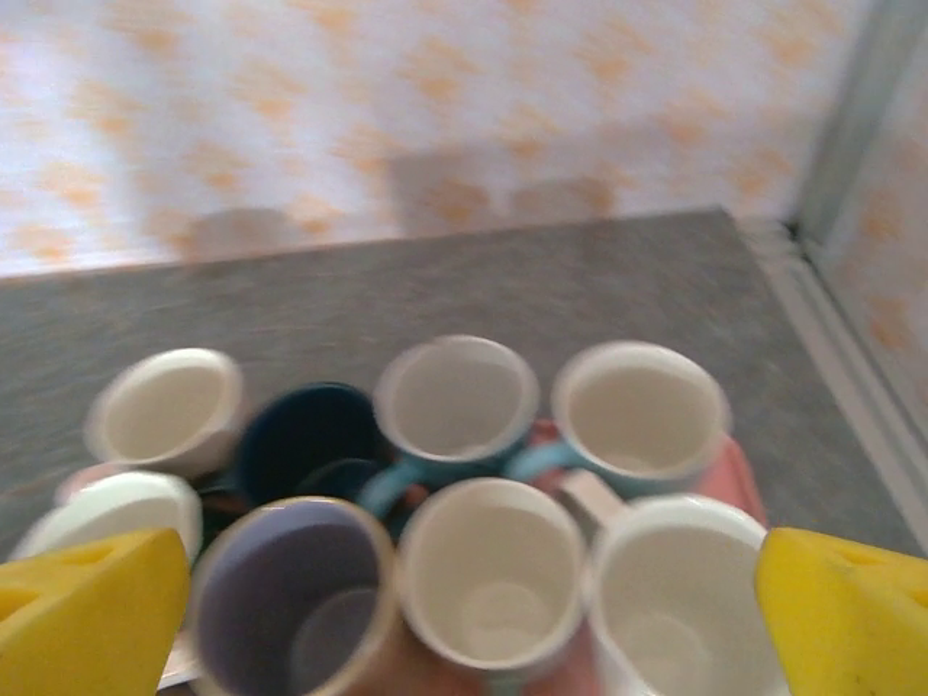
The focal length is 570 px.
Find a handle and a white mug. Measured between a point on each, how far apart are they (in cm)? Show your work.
Handle: pixel (532, 463), depth: about 28.3 cm
White mug: pixel (168, 416), depth: about 33.1 cm
Gap across the image: about 20.9 cm
Depth gap = 33.1 - 28.3 = 4.8 cm
Distance = sqrt(gap across the image^2 + depth gap^2) = sqrt(20.9^2 + 4.8^2) = 21.4 cm
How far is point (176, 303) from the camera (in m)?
0.55
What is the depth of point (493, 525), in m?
0.28
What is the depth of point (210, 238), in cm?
57.8
